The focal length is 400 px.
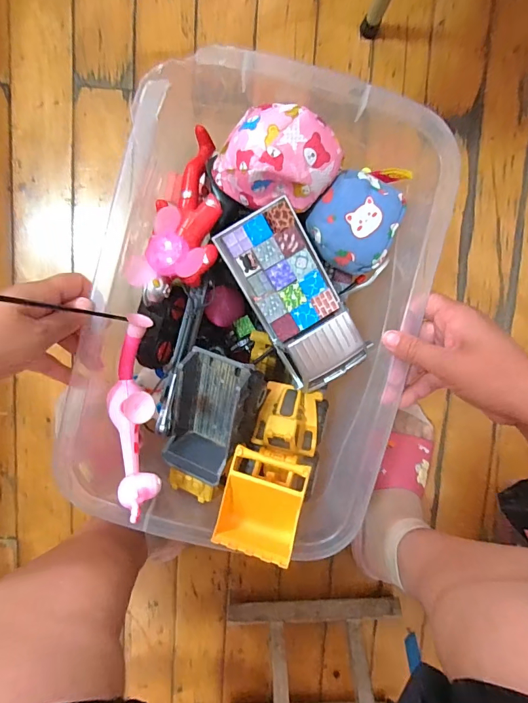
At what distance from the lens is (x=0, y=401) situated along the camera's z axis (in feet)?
1.74

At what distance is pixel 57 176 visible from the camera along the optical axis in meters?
0.52

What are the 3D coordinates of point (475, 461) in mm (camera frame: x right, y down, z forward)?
(328, 170, 621)

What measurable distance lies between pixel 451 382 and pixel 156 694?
661 mm

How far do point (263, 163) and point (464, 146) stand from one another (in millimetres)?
385

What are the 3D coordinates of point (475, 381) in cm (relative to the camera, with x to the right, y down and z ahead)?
(14.9, 2.1, 28.2)

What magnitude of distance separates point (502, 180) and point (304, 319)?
0.41 meters

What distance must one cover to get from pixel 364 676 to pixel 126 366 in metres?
0.52

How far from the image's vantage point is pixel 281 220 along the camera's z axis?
350mm

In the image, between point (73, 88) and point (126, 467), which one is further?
point (73, 88)

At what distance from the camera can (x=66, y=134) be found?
513 millimetres

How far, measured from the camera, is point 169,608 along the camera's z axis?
1.947ft

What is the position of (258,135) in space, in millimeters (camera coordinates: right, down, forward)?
(-4, -173, 320)

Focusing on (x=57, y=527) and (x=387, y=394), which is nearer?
(x=387, y=394)

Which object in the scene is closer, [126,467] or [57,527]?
[126,467]

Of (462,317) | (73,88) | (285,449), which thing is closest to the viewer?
(462,317)

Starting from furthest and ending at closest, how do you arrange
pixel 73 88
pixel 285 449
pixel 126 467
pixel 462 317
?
pixel 73 88
pixel 285 449
pixel 126 467
pixel 462 317

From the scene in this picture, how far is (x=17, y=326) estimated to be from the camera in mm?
261

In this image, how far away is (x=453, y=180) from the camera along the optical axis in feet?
1.06

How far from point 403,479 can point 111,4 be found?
2.274 ft

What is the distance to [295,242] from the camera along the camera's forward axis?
0.34 metres

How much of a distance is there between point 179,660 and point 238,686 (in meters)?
0.10

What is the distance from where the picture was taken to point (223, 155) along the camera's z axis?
349mm
